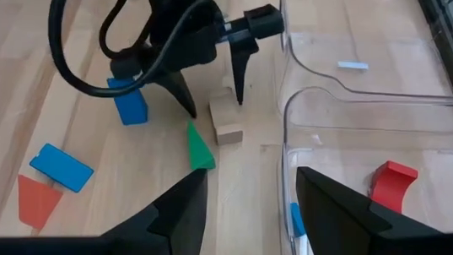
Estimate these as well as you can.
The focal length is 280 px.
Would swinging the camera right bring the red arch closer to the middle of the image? yes
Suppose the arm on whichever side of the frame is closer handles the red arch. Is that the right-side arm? yes
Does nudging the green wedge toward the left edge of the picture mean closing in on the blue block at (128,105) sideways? yes
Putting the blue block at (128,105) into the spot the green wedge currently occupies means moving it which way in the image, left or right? right
